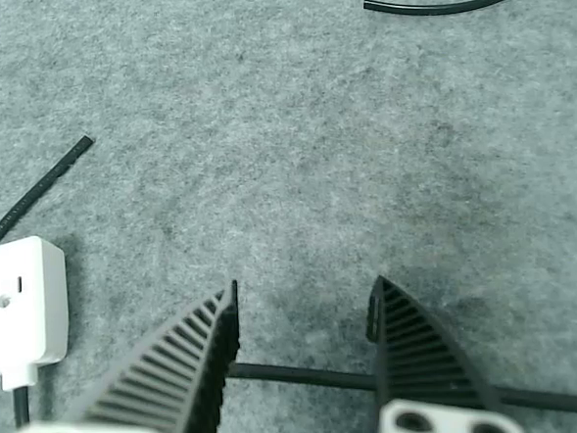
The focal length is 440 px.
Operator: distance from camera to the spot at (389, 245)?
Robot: 17.8cm.
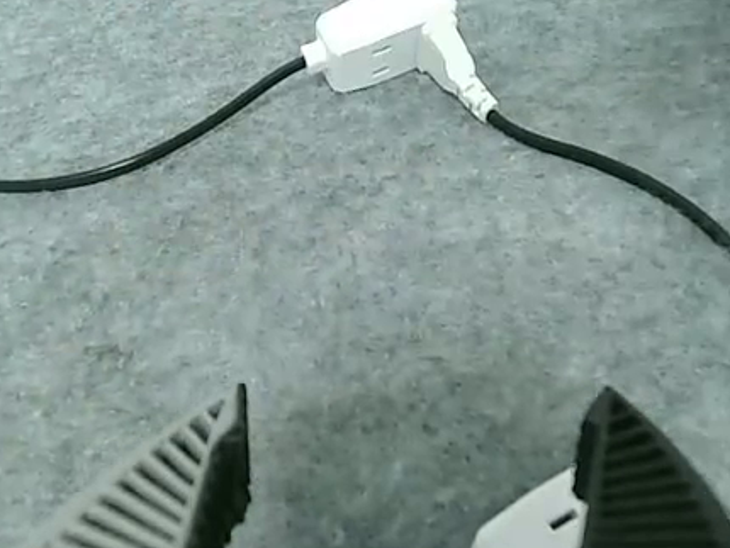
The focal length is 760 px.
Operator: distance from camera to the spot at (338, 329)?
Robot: 22.5cm.
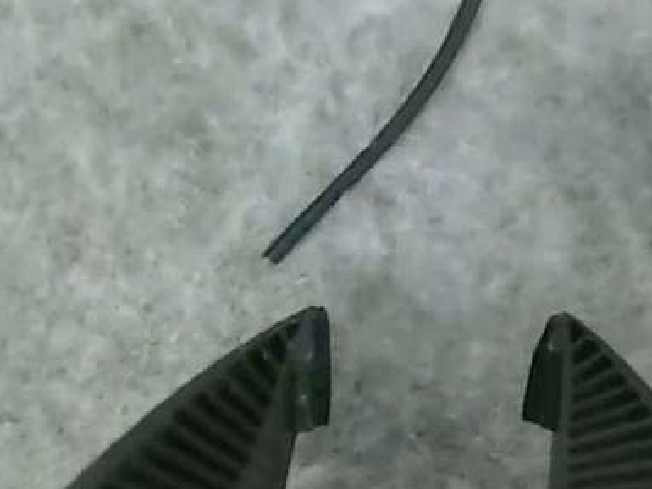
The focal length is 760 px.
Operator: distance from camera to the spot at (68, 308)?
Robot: 13.8cm.
